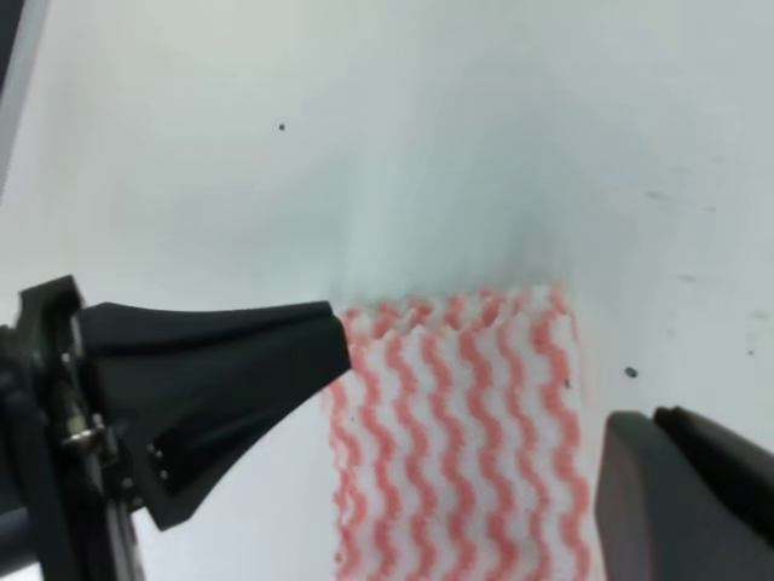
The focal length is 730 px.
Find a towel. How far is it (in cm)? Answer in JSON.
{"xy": [452, 412], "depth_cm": 27.5}
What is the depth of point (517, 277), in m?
0.273
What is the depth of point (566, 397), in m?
0.259
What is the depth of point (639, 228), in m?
0.257
